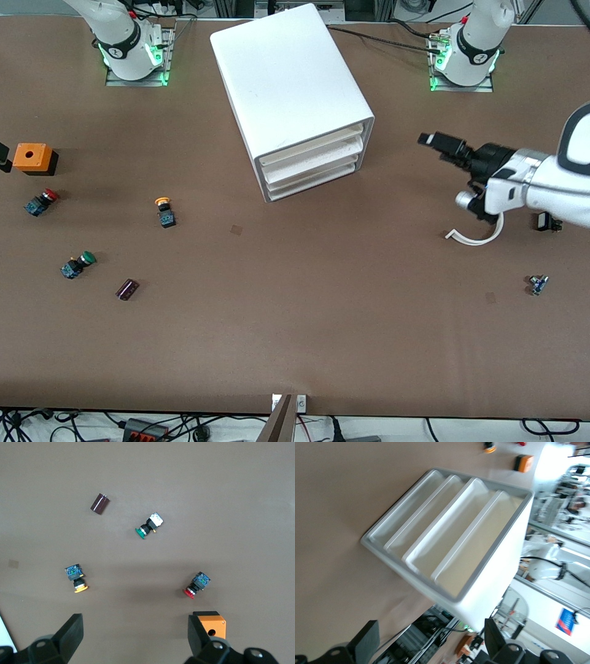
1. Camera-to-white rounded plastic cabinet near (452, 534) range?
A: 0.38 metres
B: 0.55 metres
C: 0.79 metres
A
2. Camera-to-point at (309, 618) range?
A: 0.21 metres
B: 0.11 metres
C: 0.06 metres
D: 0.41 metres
D
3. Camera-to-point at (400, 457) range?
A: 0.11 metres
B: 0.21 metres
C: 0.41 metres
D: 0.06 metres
C
